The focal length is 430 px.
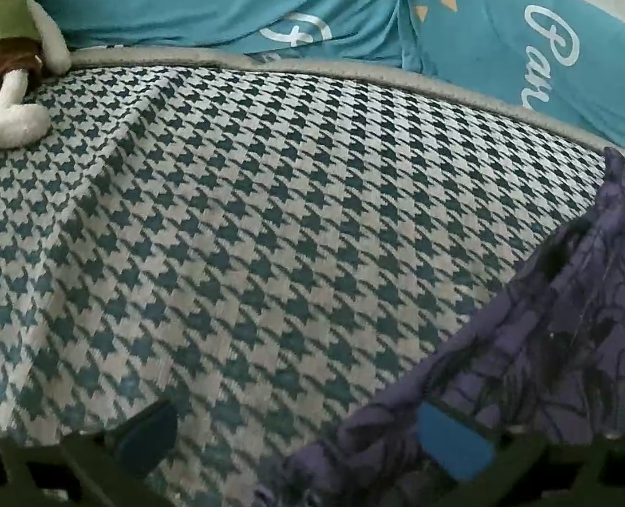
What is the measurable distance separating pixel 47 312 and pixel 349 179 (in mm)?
218

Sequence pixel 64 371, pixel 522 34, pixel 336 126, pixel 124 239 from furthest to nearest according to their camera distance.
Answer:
pixel 522 34 → pixel 336 126 → pixel 124 239 → pixel 64 371

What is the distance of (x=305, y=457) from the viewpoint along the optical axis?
0.161 m

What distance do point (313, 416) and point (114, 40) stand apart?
18.70 inches

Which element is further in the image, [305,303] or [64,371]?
[305,303]

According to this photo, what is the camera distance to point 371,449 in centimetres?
16.5

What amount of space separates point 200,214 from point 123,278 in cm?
6.6

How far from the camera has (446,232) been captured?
0.951 feet

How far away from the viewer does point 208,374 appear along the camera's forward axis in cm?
19.5

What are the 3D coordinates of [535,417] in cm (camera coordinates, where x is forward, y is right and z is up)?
(17.9, 11.2, -7.8)

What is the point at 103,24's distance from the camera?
41.7 centimetres

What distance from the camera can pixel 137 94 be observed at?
357 mm

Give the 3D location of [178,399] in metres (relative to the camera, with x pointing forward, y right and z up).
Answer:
(0.182, -0.062, -0.066)

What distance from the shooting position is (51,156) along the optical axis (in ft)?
0.980

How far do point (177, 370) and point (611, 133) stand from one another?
1.879 ft

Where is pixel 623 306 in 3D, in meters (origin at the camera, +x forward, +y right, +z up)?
(0.222, 0.203, -0.028)

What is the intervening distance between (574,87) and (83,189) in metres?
0.535

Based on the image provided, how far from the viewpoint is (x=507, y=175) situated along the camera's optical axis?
34.7 cm

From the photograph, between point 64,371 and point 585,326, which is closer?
point 64,371

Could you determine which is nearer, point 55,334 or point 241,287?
point 55,334

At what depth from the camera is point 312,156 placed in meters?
0.322

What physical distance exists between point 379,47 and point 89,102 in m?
0.307

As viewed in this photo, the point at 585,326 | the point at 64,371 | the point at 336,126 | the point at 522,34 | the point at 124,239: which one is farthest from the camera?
the point at 522,34
